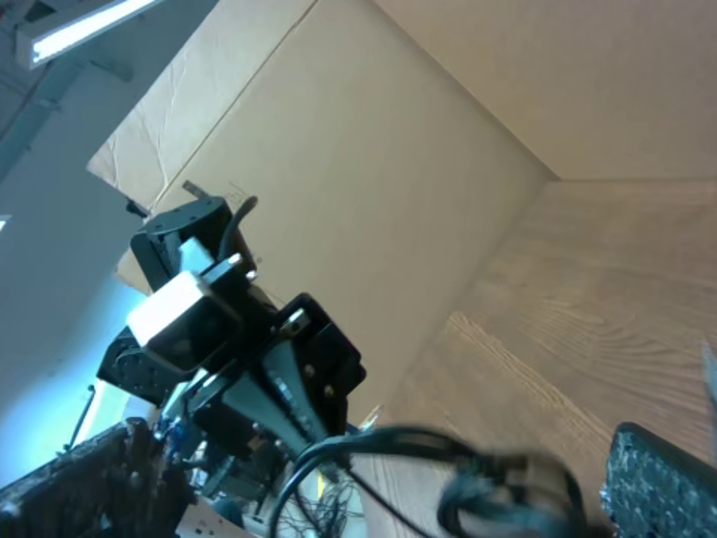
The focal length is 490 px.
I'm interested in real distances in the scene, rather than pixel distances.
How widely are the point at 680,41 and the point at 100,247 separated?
13.568ft

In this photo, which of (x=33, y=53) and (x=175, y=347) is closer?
(x=175, y=347)

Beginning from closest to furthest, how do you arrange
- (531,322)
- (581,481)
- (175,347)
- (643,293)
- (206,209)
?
(175,347), (206,209), (581,481), (643,293), (531,322)

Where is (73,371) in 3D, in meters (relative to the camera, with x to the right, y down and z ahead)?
(-2.203, 0.795, 3.900)

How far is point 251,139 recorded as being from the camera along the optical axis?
111.9 centimetres

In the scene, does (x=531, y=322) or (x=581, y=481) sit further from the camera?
(x=531, y=322)

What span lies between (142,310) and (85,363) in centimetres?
423.0

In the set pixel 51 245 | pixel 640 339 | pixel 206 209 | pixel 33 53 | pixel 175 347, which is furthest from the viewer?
pixel 51 245

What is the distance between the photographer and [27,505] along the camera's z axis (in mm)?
64

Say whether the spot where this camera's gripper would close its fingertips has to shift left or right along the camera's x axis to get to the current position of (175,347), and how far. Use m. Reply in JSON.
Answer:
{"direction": "left", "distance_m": 0.099}

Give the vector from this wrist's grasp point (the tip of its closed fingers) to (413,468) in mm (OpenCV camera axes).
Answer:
(95, 331, 789)

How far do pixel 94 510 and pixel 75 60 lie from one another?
4.576m

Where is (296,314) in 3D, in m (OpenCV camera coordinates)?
(-0.038, 0.028, 0.306)

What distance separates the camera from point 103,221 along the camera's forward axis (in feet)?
12.773

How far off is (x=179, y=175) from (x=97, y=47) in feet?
11.466

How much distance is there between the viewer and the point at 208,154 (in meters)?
1.118

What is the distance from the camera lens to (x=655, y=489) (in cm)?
7.5

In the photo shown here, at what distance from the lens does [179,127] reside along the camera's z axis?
111.6 centimetres

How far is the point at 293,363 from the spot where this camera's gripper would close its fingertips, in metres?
0.189

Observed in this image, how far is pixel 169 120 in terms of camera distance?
1.115m

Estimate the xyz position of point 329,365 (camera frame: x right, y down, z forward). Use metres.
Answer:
(-0.018, 0.062, 0.317)

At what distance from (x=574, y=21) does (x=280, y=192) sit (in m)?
0.716

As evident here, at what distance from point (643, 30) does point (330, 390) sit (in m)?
0.526

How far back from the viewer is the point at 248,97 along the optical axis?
43.79 inches

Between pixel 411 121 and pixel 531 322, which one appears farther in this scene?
pixel 411 121

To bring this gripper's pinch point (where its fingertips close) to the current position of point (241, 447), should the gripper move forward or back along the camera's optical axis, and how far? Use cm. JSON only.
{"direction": "forward", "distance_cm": 20.2}

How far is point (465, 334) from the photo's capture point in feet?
3.383
